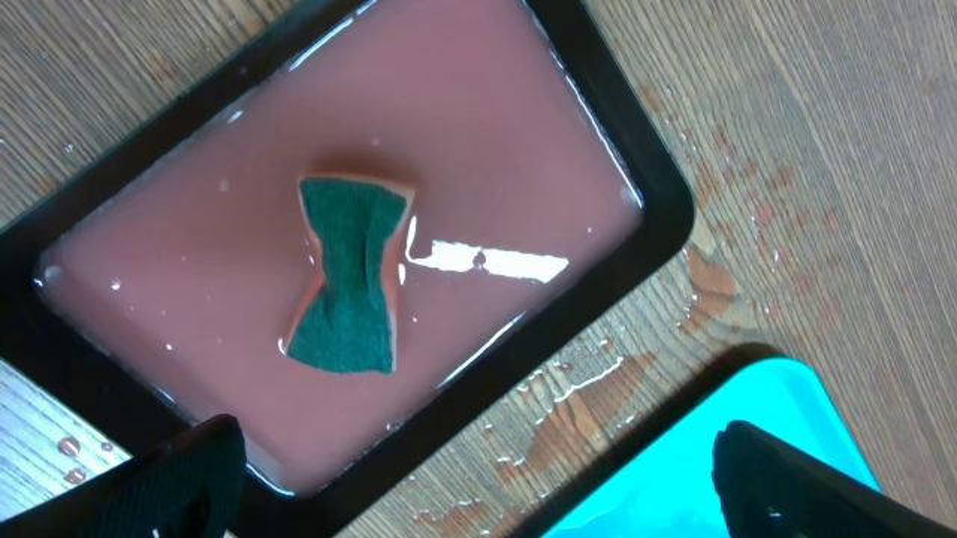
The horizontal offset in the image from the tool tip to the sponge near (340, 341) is 6.4 cm to the left.
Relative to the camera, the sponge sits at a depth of 22.3 cm.
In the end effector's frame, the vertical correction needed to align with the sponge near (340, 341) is 5.5 cm down.
